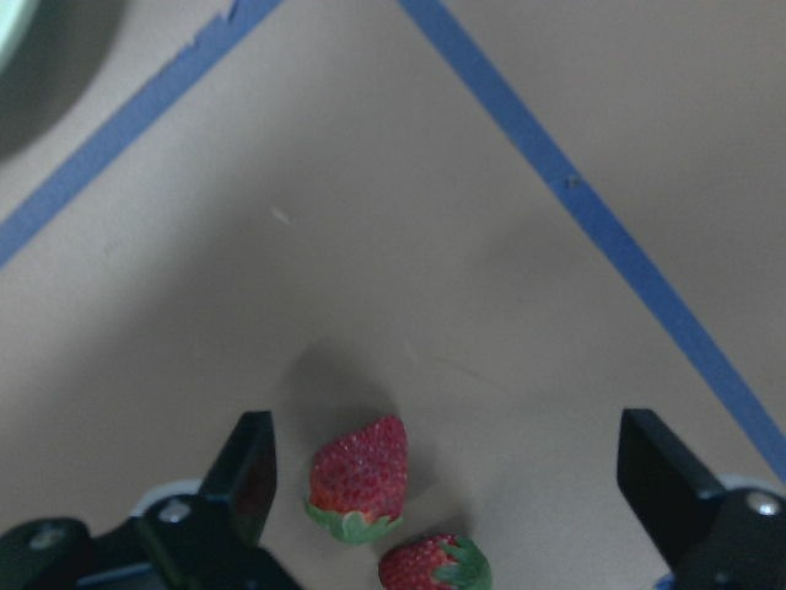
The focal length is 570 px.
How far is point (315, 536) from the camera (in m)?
0.202
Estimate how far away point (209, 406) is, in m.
0.191
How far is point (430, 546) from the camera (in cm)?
18.8
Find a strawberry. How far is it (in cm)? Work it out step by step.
Position in the image: (359, 472)
Edges: (350, 542), (364, 427)
Size in the image = sqrt((364 - 350)^2 + (542 - 427)^2) = 116 px
True size: about 3.4 cm
Depth = focal length * true size / size in the image = 570 * 3.4 / 116 = 16.7 cm
